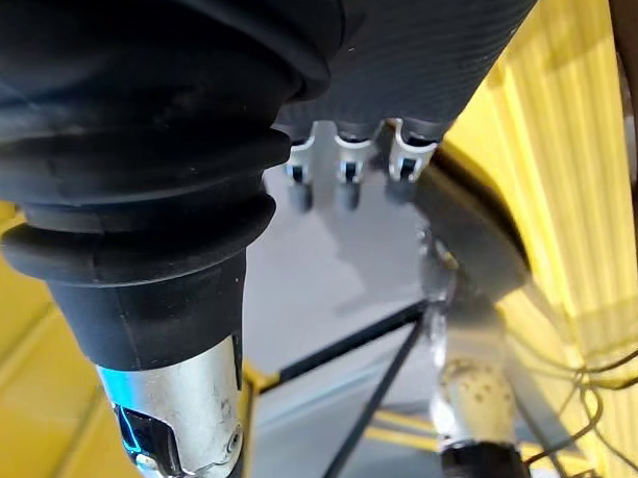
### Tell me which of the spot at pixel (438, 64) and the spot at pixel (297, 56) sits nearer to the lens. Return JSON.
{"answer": "spot at pixel (297, 56)"}

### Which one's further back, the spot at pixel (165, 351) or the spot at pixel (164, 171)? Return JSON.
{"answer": "spot at pixel (165, 351)"}

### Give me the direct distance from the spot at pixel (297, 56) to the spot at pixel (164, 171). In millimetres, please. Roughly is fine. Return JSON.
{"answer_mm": 33}

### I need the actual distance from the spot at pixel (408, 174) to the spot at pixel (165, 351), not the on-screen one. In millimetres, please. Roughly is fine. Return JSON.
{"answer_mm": 145}

